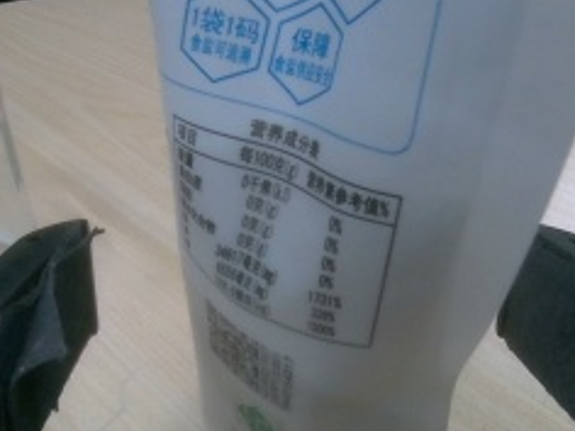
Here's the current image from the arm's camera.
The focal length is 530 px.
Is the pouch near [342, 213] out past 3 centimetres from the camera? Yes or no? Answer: yes
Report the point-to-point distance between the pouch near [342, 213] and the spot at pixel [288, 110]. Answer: 1.5 centimetres
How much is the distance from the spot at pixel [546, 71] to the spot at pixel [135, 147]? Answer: 26.6 centimetres
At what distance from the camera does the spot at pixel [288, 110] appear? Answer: 7.0 centimetres
